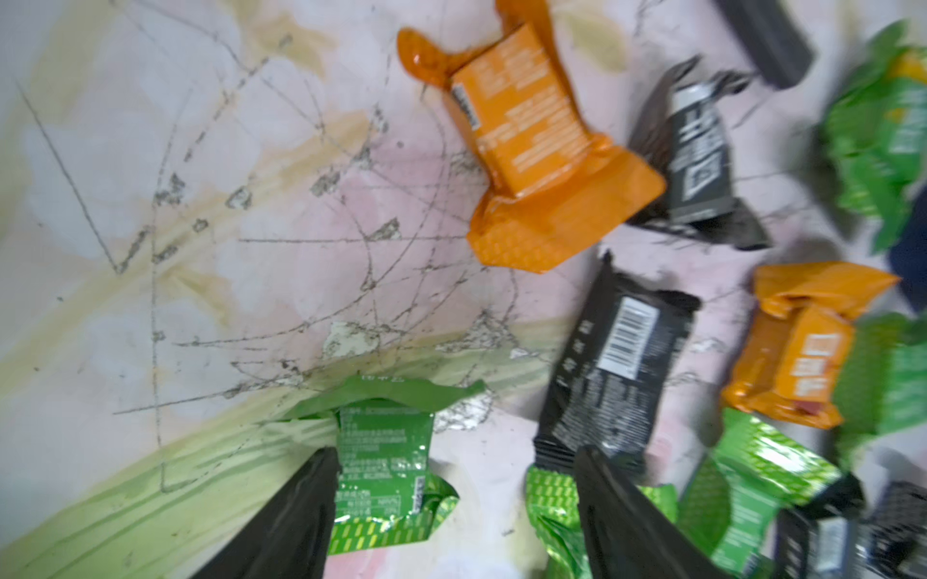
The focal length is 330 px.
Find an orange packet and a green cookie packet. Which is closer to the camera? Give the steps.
Orange packet: pixel (812, 298), depth ≈ 13.8 cm
Green cookie packet: pixel (394, 501), depth ≈ 11.3 cm
Comparison: 11.3 < 13.8
Closer: green cookie packet
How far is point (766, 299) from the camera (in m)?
0.14
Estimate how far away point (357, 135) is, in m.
0.11
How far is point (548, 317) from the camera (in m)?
0.13
